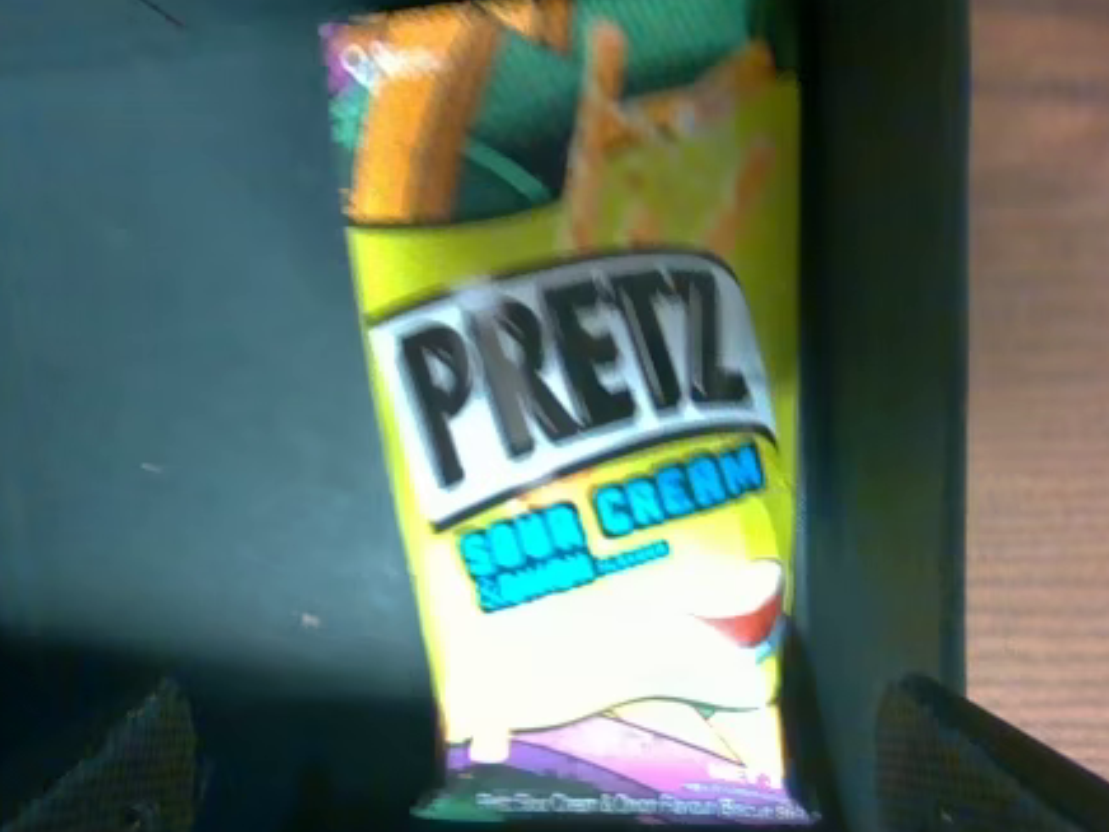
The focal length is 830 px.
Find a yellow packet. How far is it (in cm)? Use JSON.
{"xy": [568, 120], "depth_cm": 13.3}
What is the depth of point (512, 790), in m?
0.149
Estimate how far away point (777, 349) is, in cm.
13.3
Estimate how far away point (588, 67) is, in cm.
13.2
